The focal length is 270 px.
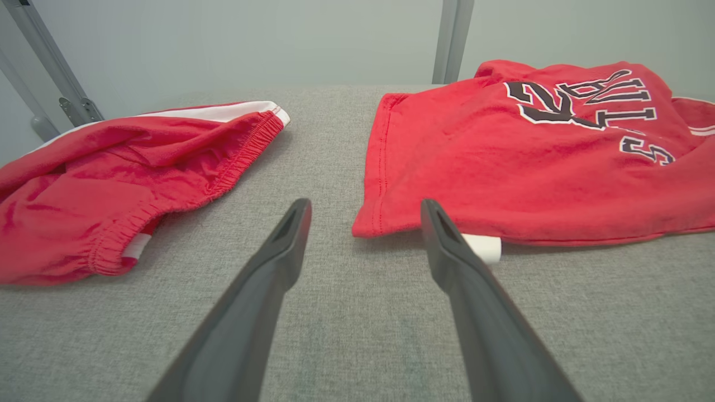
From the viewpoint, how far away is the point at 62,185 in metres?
0.189

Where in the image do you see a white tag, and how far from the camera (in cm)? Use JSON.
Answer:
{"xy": [485, 248], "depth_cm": 15.7}

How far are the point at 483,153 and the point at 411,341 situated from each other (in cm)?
14.5

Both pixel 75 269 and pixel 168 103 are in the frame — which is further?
pixel 168 103

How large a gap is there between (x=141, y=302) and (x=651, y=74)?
0.485 meters

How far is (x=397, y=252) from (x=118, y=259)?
16.6 centimetres

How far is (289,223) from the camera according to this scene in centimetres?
9.1

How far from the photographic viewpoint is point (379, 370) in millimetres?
134

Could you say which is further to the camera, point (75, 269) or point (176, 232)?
point (176, 232)

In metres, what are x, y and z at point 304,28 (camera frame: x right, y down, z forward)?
(-0.123, -0.383, 0.627)

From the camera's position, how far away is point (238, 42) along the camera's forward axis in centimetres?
64.5

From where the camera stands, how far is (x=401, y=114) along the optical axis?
30.3 centimetres

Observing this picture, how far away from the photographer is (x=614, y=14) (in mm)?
594

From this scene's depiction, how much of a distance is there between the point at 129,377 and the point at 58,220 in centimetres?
11.7

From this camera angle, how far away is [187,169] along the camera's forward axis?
227 mm

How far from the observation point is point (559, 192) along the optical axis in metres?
0.189

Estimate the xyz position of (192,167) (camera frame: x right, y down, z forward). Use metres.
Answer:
(-0.139, -0.021, 0.227)
